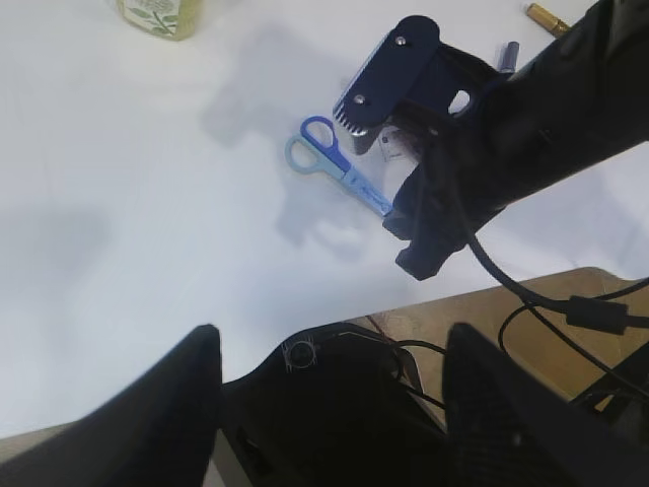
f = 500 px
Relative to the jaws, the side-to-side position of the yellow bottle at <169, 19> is 5 in to the left.
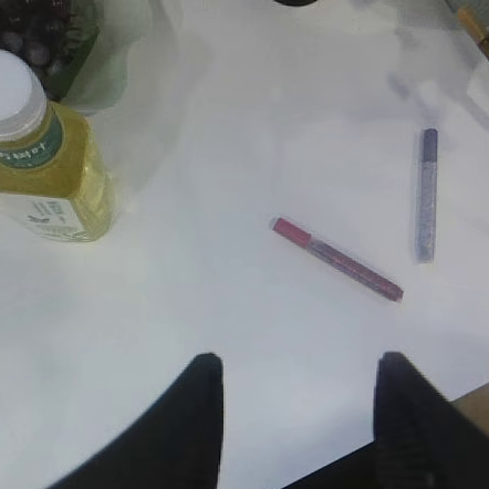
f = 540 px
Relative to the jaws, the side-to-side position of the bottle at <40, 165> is 6 in to the left.
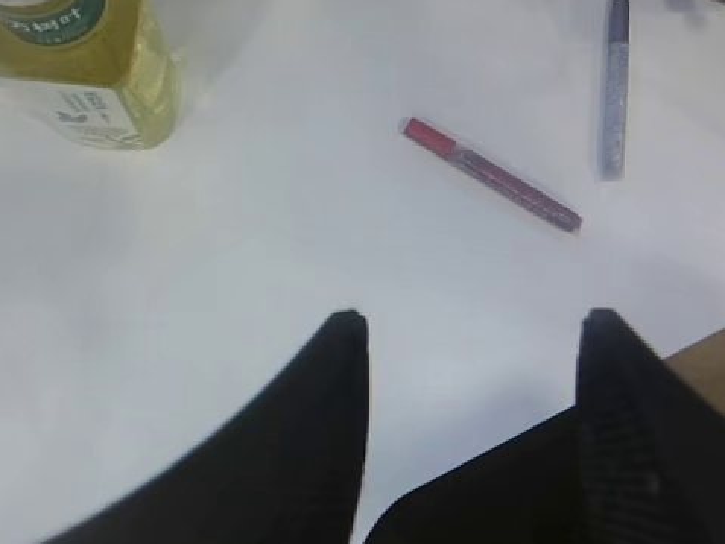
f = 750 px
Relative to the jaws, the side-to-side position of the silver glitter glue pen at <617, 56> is 4 in to the right.
